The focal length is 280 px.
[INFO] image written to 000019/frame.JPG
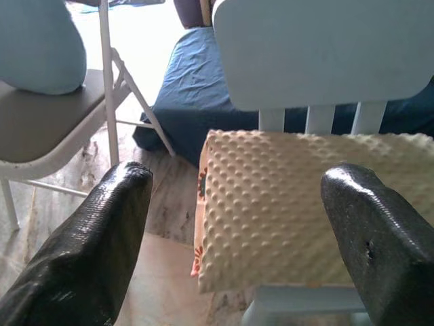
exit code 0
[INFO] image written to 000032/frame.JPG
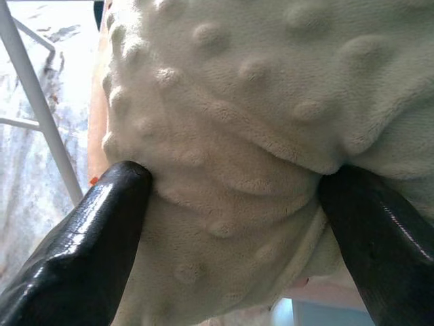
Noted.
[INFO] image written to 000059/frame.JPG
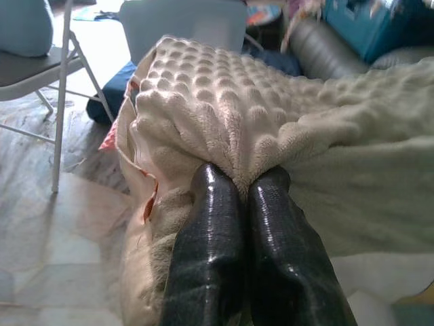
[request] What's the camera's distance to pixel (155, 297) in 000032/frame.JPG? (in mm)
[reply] 96mm
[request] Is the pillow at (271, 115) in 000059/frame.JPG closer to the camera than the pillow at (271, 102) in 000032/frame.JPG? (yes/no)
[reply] no
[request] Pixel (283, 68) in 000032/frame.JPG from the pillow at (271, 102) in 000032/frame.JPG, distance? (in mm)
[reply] 9mm
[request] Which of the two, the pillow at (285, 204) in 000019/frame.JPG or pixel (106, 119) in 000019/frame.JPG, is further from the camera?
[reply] pixel (106, 119) in 000019/frame.JPG
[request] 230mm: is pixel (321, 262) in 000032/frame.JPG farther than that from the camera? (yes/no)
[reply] no
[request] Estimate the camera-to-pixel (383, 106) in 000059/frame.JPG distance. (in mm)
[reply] 126mm
